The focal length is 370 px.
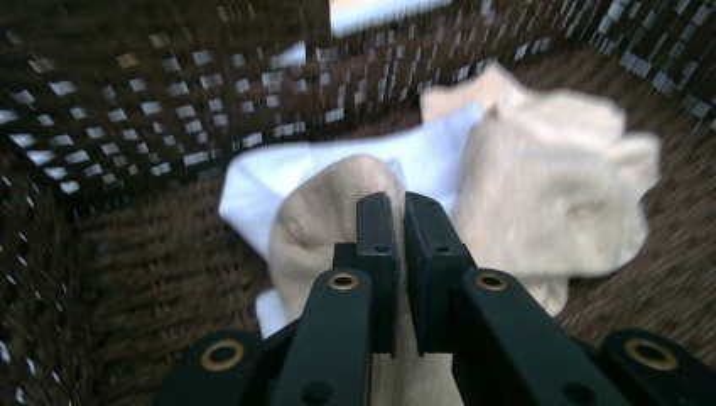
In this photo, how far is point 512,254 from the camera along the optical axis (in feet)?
0.475

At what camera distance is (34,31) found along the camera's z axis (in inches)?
4.86

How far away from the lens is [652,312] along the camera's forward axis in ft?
0.573

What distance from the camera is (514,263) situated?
0.473ft

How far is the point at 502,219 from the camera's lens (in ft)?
0.485

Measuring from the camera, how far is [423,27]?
19.8 centimetres

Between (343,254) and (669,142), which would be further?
(669,142)

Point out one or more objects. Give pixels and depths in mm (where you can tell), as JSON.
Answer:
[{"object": "white sock", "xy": [254, 192], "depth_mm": 174}, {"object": "beige sock", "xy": [321, 224]}]

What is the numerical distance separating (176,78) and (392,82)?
118mm

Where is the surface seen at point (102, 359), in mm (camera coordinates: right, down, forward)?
(-107, 65, 151)

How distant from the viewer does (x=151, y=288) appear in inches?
6.58

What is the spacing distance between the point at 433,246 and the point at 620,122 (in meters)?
0.207

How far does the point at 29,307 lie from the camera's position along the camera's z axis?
0.123 metres

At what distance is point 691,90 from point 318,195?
269mm

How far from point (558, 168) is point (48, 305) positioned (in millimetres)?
208

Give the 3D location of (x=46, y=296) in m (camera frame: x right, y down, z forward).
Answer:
(-0.115, 0.034, 0.134)

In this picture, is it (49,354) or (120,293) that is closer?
(49,354)

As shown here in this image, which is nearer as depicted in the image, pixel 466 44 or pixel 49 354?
pixel 49 354
